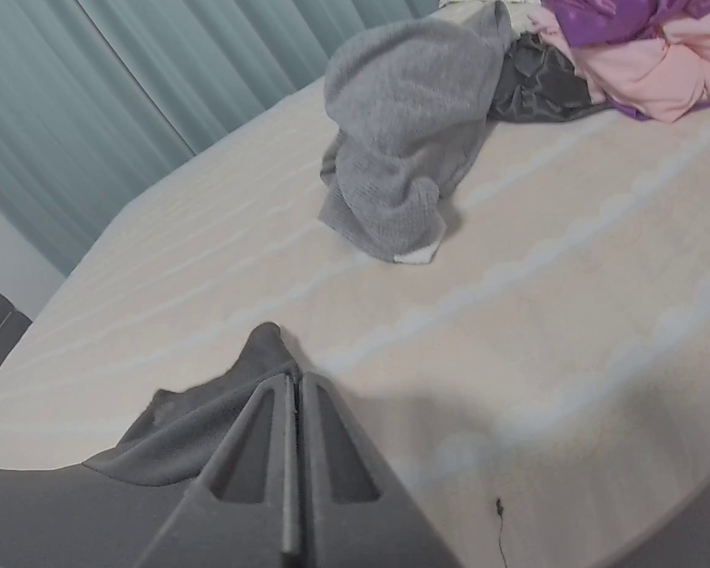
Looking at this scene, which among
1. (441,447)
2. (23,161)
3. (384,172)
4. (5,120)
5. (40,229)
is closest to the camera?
(441,447)

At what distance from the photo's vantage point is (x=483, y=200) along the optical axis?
229mm

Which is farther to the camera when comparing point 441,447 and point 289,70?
point 289,70

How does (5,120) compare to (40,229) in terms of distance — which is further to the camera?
(40,229)

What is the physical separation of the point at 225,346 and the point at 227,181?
17.10 inches

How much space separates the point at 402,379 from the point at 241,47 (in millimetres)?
1401

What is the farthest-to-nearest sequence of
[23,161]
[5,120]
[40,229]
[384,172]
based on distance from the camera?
[40,229] > [23,161] > [5,120] > [384,172]

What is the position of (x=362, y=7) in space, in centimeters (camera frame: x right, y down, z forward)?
(8.1, -108.5, 97.9)

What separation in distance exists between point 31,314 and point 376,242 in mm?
2619

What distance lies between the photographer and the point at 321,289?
24.7 centimetres

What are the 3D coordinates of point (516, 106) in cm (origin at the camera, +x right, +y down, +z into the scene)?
(15.7, -15.3, 25.5)

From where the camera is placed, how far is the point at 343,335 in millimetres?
211

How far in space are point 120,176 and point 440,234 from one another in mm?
1806

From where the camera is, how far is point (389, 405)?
16.9cm

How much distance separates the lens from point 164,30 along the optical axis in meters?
0.89

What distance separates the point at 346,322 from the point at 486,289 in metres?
0.09

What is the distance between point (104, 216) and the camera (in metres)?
1.51

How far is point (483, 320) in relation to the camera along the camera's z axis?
17.5cm

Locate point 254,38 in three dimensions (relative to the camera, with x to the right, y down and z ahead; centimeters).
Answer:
(-37.7, -99.3, 100.0)

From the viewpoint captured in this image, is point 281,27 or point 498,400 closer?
point 498,400

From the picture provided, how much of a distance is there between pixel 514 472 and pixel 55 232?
8.423ft

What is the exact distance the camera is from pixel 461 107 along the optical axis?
0.774ft

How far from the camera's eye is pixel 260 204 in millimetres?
410
